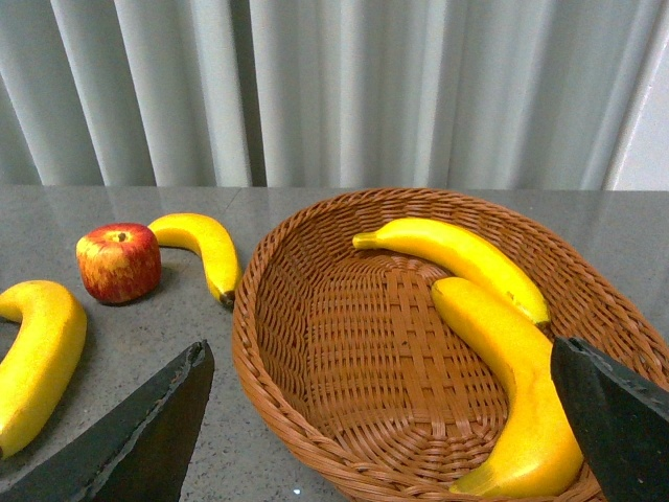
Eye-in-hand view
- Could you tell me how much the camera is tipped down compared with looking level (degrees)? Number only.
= 29
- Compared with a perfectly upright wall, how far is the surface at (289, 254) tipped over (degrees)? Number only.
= 17
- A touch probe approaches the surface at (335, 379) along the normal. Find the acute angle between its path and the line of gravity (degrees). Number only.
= 2
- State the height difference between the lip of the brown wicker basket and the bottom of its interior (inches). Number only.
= 2.3
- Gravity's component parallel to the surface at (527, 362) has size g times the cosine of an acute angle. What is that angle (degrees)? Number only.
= 72
